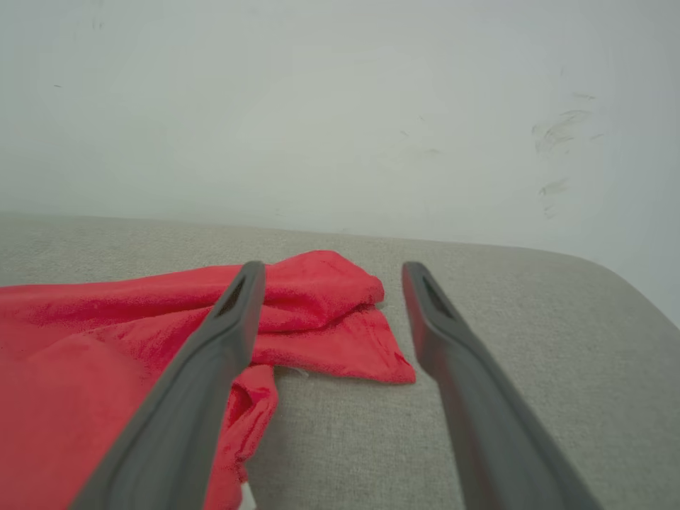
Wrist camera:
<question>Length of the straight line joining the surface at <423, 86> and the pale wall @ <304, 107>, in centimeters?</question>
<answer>roughly 19.1 cm</answer>
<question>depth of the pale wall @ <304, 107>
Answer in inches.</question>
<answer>Looks like 22.1 in.</answer>
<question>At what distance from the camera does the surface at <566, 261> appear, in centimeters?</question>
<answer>It's about 44.2 cm away.</answer>
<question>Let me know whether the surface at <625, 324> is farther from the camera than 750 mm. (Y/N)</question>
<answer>N</answer>
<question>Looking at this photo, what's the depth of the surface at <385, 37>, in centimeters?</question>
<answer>I'd estimate 50.4 cm.</answer>
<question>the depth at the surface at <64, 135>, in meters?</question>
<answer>0.614 m or so.</answer>
